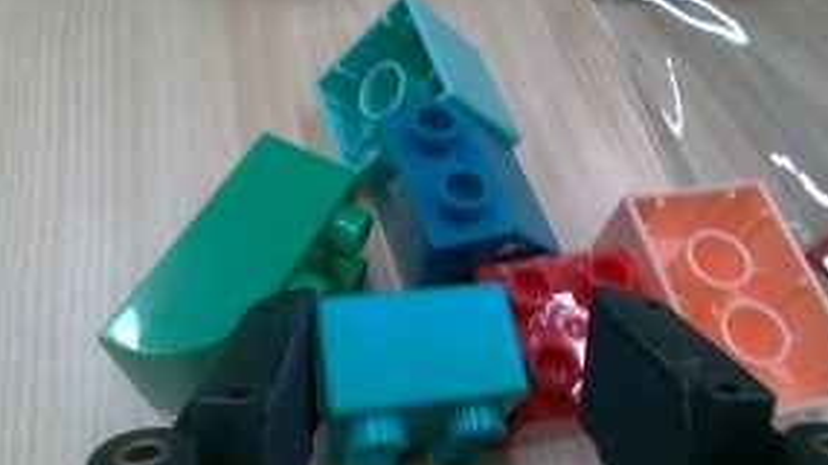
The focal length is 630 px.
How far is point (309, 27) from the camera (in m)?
0.174
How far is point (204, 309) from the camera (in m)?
0.100
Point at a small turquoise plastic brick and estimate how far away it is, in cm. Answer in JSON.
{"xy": [422, 356], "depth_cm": 9.9}
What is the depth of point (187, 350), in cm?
9.6
